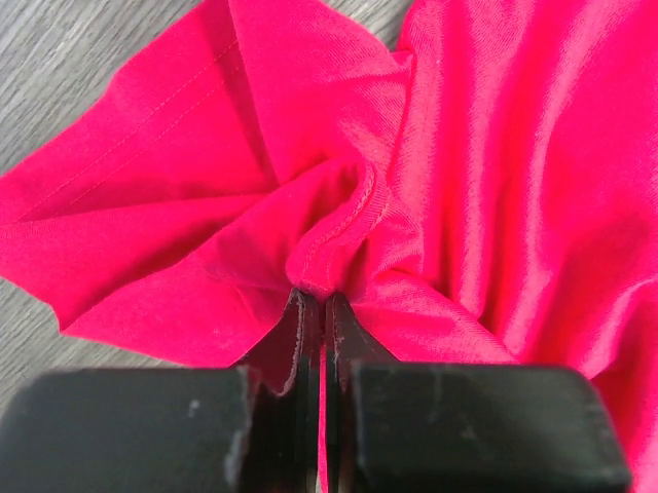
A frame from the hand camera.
[INFO] point [215, 63] distance from lens: 133 mm
[INFO] depth of point [584, 346]: 144 mm
[INFO] point [195, 233] camera distance: 144 mm
[INFO] direct distance point [114, 199]–point [552, 267]: 162 mm
[INFO] viewer distance to point [85, 119]: 137 mm
[INFO] point [114, 199] z distance from camera: 146 mm
[INFO] point [552, 267] observed depth: 146 mm
[INFO] point [492, 357] distance from viewpoint: 143 mm
